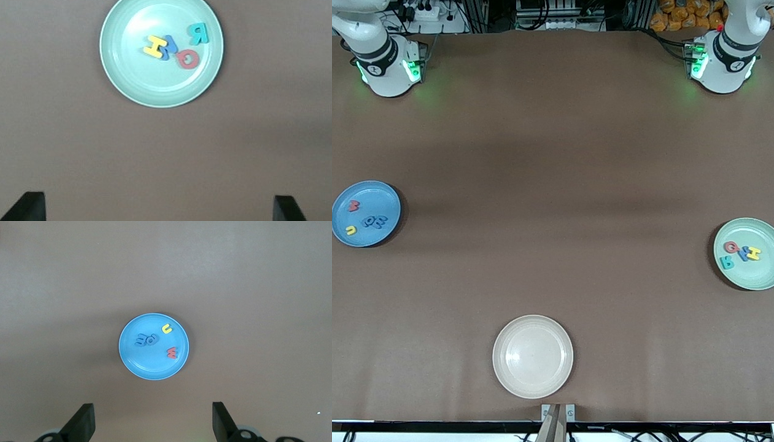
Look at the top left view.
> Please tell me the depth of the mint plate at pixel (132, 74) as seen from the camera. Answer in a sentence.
Measured from the camera, the mint plate at pixel (132, 74) is 64.5cm away.
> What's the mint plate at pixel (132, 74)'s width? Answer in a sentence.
To fit around the mint plate at pixel (132, 74), the fingers should spread 20.0cm.
